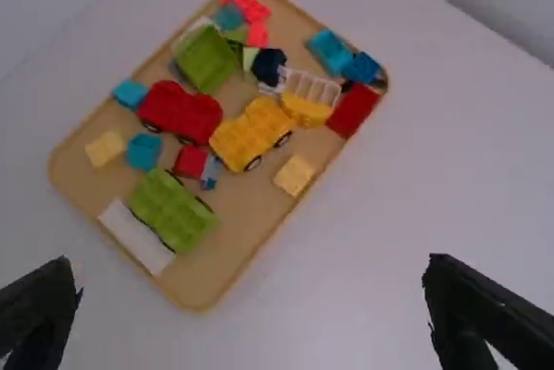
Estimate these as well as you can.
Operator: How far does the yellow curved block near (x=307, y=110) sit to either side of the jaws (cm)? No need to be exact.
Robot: Probably 7 cm right.
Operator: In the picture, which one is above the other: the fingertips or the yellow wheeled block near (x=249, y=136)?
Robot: In the picture, the yellow wheeled block near (x=249, y=136) is above the fingertips.
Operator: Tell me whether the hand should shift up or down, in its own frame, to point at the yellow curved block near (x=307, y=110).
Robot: Go down.
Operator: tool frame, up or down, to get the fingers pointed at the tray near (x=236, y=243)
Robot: You'd move down.
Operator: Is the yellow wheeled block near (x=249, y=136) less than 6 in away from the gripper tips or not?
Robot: no
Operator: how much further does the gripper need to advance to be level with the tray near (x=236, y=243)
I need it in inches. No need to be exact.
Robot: 10 in ahead.
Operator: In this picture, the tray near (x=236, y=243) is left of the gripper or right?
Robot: Hmm, left.
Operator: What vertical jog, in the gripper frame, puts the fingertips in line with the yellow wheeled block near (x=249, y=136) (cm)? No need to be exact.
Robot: Move 12 cm down.
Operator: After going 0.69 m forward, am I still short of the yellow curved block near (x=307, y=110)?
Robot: no
